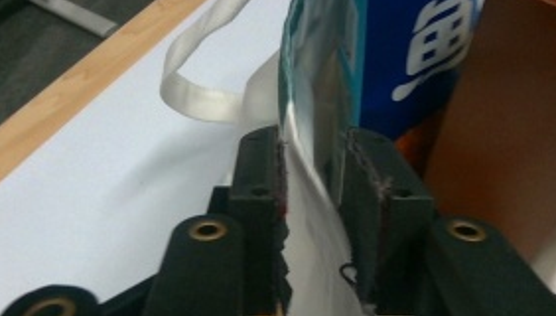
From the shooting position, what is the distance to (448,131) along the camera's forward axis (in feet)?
0.549

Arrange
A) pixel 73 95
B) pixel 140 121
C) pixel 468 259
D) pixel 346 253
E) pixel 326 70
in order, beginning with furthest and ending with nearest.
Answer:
pixel 73 95
pixel 140 121
pixel 326 70
pixel 346 253
pixel 468 259

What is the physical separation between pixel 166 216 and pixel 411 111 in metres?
0.184

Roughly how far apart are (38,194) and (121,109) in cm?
9.2

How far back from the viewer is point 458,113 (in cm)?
15.9

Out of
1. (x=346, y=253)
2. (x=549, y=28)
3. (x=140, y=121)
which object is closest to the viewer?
(x=346, y=253)

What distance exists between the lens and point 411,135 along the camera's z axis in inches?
7.28

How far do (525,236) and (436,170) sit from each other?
1.63 inches

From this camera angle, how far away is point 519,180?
156 mm

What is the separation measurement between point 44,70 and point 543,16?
1542 mm

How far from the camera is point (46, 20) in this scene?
1.555 metres

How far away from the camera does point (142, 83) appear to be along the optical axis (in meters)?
0.370

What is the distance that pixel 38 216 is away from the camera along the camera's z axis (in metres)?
0.299

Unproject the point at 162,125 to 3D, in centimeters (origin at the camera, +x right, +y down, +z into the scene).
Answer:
(-9.2, -2.6, 33.9)

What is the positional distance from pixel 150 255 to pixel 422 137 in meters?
0.183

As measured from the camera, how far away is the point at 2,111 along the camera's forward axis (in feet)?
4.229

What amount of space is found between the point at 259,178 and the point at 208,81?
296mm

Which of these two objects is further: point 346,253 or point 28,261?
point 28,261

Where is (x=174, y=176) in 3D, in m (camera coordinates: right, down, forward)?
(-0.075, 0.013, 0.309)

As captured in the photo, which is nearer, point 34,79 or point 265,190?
point 265,190

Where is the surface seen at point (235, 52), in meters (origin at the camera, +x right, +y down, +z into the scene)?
(-0.039, -0.096, 0.387)

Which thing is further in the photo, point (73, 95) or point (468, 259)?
point (73, 95)

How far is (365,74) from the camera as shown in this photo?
0.144m
